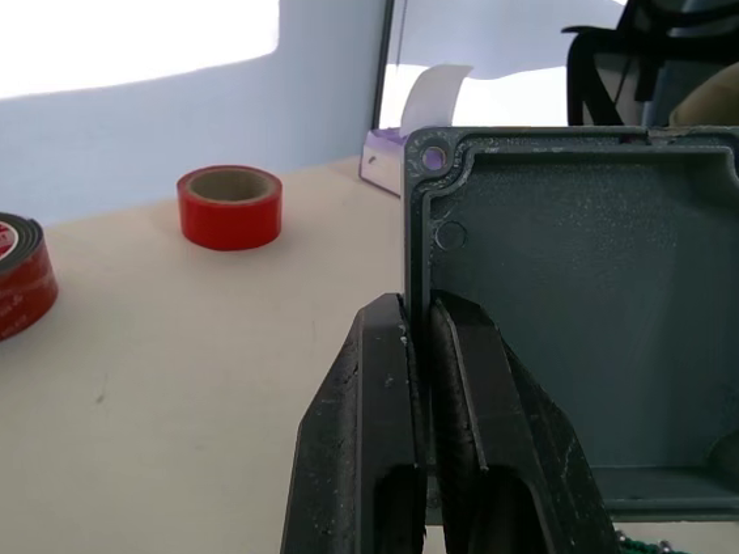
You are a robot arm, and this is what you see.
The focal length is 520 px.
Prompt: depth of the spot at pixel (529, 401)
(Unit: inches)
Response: approx. 2.6 in

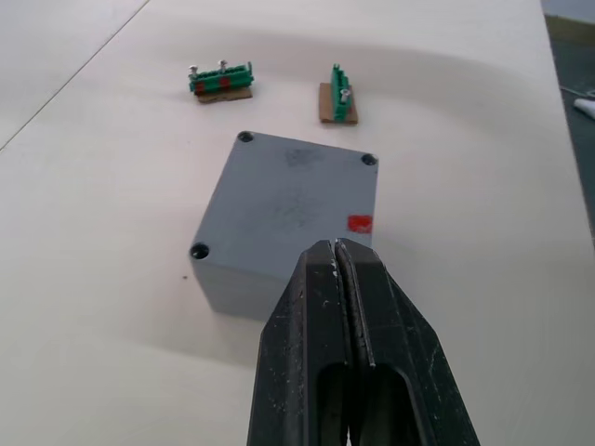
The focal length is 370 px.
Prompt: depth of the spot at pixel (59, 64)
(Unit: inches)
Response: approx. 11.9 in

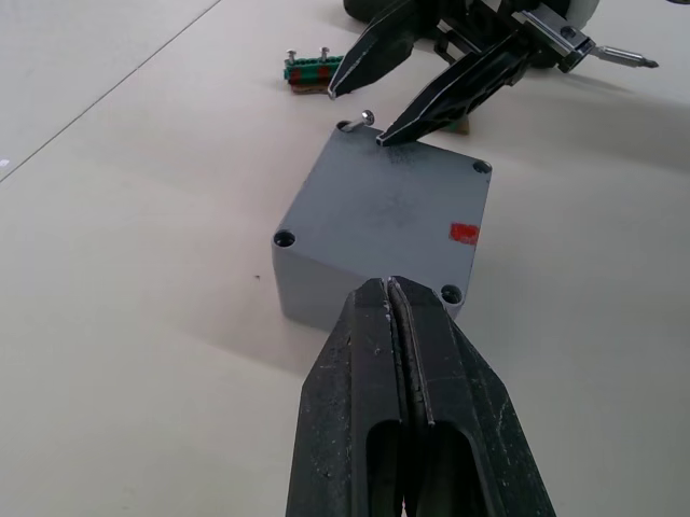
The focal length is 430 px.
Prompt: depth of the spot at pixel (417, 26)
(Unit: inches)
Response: approx. 7.9 in

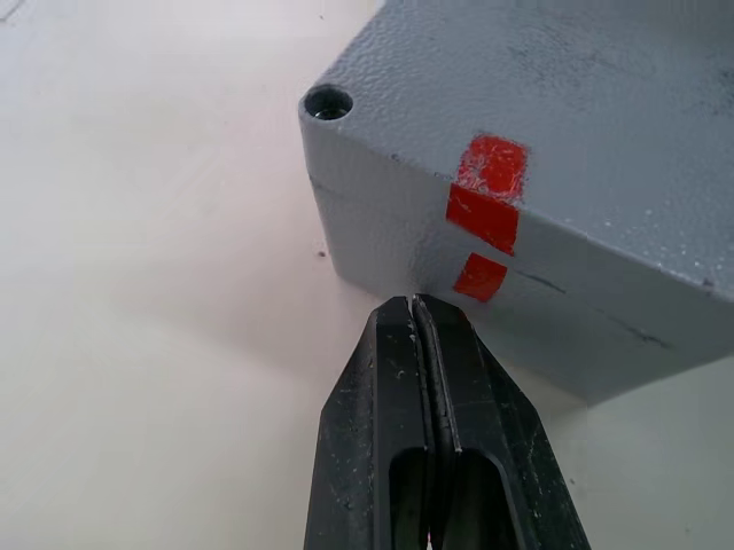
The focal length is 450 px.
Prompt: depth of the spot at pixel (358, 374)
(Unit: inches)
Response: approx. 2.8 in

